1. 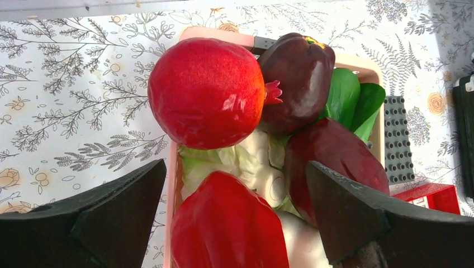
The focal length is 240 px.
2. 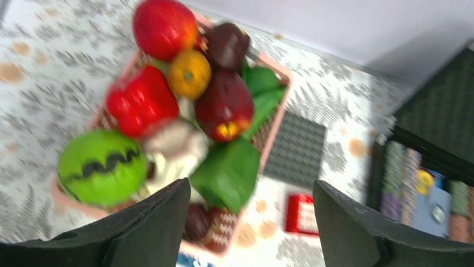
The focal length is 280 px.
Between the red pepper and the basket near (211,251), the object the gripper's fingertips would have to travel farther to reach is the basket.
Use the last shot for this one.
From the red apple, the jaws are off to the right as seen in the photo.
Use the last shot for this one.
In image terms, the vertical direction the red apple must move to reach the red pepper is down.
